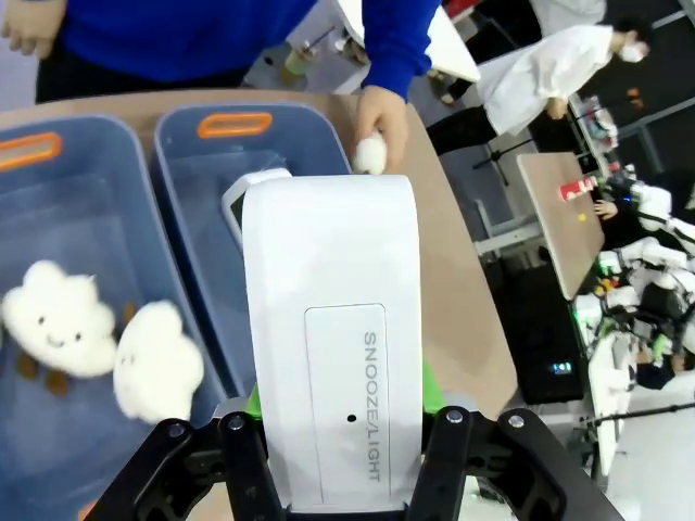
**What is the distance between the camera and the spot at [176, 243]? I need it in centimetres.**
Its depth is about 29.3 centimetres.

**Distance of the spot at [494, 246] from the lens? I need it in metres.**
Close to 1.628 metres.

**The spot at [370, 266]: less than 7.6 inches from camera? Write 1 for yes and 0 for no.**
1

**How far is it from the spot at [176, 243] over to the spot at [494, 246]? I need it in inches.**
Around 60.8 inches, point to point.

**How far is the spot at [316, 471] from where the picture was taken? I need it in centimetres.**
About 10.0 centimetres.

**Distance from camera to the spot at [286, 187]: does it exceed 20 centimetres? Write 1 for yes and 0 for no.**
0

